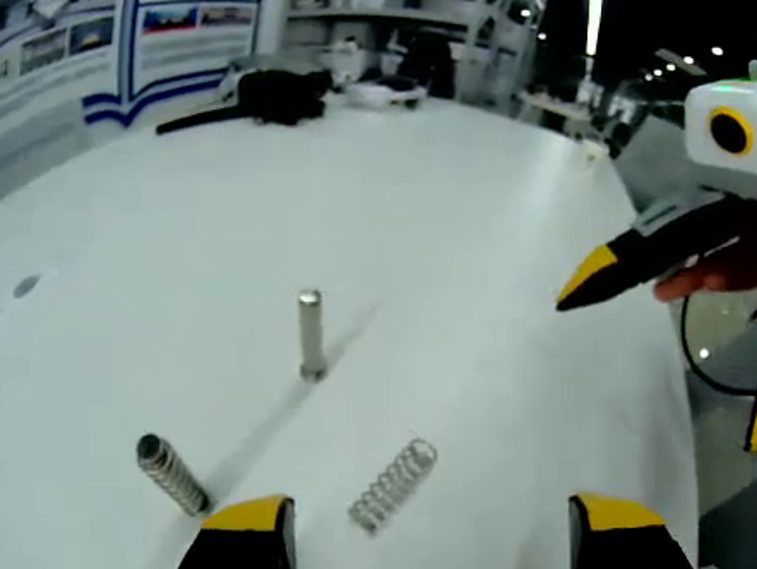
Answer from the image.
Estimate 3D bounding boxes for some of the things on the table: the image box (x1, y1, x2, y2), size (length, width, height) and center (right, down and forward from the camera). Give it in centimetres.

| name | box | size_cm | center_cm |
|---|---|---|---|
| silver metal cylinder | [137, 434, 211, 516] | [1.4, 1.1, 5.6] | [-8.5, 7.7, 11.7] |
| silver metal cylinder | [298, 290, 327, 382] | [1.3, 0.9, 5.7] | [-3.6, 2.9, 19.0] |

